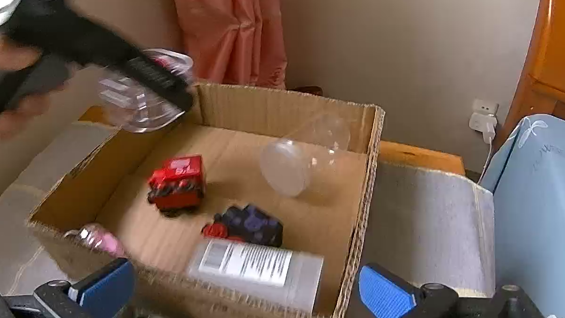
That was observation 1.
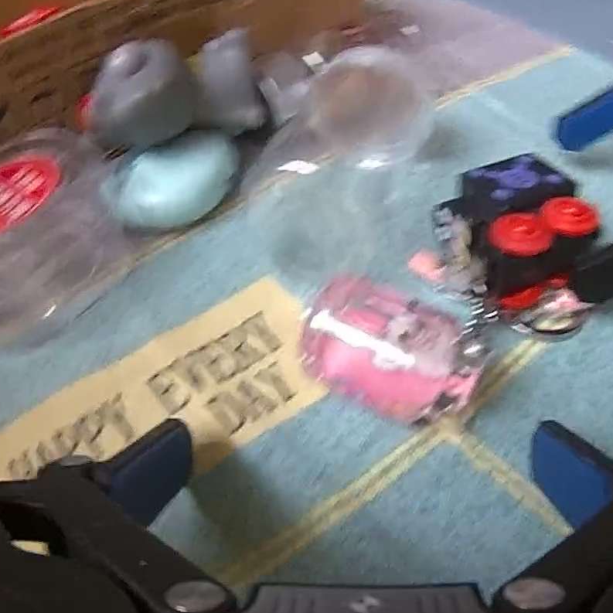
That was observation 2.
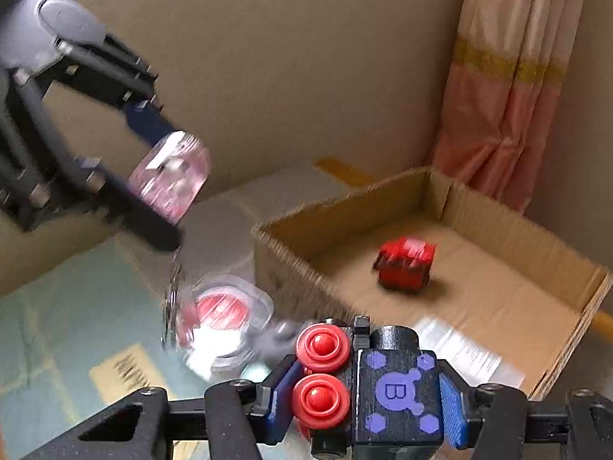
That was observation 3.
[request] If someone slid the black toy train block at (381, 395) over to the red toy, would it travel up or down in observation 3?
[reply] up
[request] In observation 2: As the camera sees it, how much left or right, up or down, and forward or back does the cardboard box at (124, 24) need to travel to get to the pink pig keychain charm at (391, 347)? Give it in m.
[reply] right 0.114 meters, down 0.133 meters and back 0.069 meters
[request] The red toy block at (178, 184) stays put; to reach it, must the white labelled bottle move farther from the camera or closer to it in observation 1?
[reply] farther
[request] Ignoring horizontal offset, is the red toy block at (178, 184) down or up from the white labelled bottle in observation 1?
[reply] up
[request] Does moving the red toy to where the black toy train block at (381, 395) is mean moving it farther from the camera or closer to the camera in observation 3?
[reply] closer
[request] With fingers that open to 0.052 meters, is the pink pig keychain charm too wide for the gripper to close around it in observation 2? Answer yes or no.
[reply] no
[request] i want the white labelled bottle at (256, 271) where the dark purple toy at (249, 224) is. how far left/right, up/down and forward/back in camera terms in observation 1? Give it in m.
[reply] left 0.004 meters, up 0.021 meters and forward 0.067 meters
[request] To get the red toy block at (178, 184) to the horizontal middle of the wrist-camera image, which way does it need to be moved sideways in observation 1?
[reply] right
